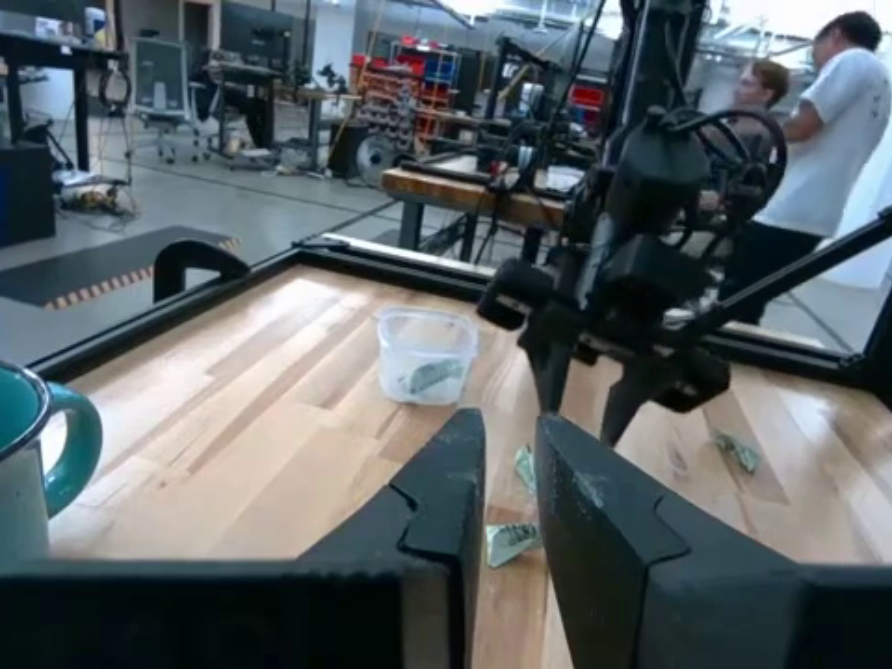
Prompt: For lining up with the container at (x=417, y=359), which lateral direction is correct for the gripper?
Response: left

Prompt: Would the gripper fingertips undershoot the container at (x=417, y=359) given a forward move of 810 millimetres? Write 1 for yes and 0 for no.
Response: 0

